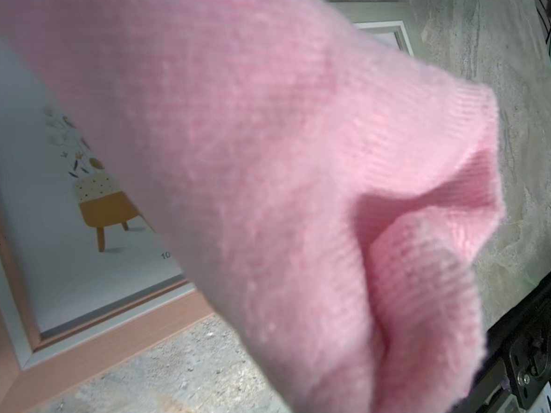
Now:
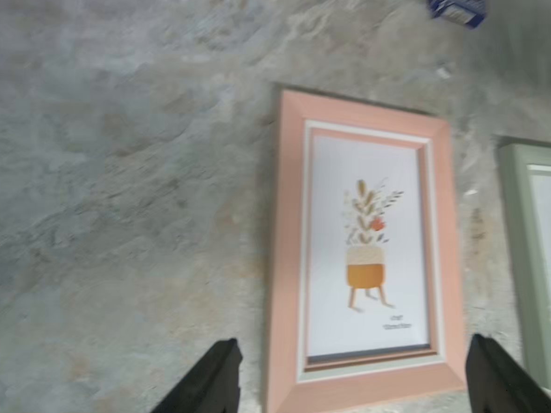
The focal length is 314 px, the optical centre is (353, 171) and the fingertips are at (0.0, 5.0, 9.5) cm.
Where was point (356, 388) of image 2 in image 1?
[133, 334]
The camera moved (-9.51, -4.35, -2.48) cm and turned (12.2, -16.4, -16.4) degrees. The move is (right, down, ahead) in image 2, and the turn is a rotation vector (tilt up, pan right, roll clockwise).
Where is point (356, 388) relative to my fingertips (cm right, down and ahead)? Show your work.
Same point in image 1: (133, 334)
Lens distortion: small
Corrected for the turn = (133, 334) rotated by (-12.2, 16.4, 16.4) degrees = (189, 336)
Parallax in x = 189 - 356 = -167 px
Pixels from centre = 189 - 353 = -164 px
Depth = (focal length · move right - pixels from centre · move ahead) / parallax = (314 · (-9.51) - (-164) · (-2.48)) / (-167) = (-2986.14 - 406.72) / (-167) = -3392.86 / (-167) = 20.3 cm
Right of the camera ≈ 0.2 cm
Down from the camera ≈ 13.1 cm
From the fingertips = (right, down, depth) - fingertips = (0.2, 13.1, 20.3) - (0.0, 5.0, 9.5) = (0.2, 8.1, 10.8) cm
Between the fingers? no
